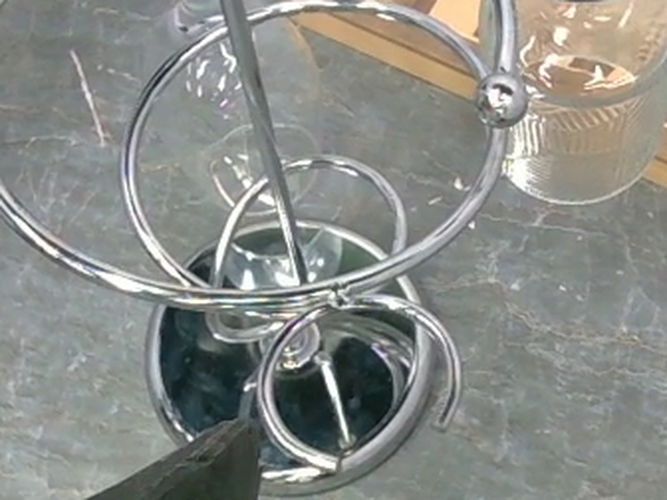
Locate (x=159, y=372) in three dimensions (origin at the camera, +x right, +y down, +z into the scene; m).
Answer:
(-0.084, 0.062, 0.442)

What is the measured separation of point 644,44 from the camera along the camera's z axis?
256 millimetres

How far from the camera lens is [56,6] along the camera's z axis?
56.2 cm

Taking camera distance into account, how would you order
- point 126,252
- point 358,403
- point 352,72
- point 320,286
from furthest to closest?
1. point 352,72
2. point 126,252
3. point 358,403
4. point 320,286

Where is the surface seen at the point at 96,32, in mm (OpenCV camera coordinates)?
(-136, -126, 552)

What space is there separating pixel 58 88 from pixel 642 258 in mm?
349

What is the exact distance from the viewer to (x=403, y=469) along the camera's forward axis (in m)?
0.426

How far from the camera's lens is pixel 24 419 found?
1.489 ft

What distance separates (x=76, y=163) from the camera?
51.5 centimetres

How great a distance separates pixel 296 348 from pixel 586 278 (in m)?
0.164

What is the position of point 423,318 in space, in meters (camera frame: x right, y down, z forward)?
(0.048, 0.036, 0.445)

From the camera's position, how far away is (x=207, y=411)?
0.429 m

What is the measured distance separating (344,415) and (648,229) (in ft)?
0.667

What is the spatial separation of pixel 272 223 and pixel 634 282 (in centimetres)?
20.0

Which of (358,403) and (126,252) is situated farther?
(126,252)

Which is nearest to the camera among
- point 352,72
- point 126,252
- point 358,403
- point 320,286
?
point 320,286

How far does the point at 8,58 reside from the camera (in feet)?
1.797

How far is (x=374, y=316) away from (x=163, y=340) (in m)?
0.106

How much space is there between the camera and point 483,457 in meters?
0.425

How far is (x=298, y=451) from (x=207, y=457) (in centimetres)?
29.9

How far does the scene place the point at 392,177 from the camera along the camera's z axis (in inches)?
19.58

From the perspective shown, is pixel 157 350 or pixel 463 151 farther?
pixel 463 151
